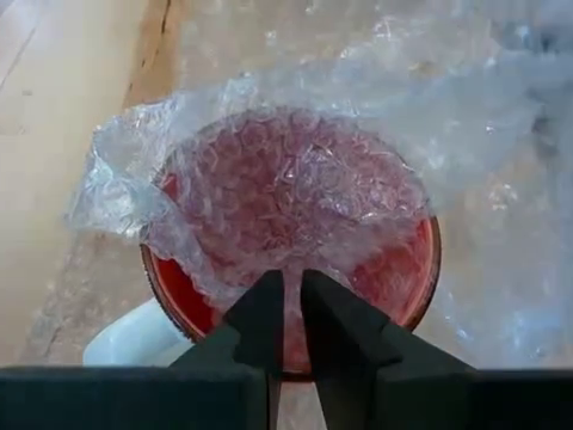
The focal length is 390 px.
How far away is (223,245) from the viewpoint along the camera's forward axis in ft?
0.386

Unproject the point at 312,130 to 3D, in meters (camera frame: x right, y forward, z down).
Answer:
(0.008, 0.123, -0.026)

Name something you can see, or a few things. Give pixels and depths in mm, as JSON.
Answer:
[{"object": "red mug", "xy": [289, 258], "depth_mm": 118}]

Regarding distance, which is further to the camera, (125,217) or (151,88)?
(151,88)

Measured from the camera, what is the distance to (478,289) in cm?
23.4

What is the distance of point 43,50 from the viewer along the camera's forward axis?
0.281m

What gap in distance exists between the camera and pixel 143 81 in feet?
0.912

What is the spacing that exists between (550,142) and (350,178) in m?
0.257

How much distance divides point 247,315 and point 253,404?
0.039 metres

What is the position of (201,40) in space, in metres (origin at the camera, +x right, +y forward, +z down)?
(-0.069, 0.305, -0.140)

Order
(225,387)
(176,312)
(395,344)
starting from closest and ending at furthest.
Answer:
(225,387) < (395,344) < (176,312)

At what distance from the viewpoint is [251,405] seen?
35mm

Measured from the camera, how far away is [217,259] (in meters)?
0.116

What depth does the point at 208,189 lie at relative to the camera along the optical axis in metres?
0.118

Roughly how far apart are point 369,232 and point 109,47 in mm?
272

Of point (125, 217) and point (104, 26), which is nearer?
point (125, 217)

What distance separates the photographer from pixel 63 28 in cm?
29.4

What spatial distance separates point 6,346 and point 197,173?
0.509 ft
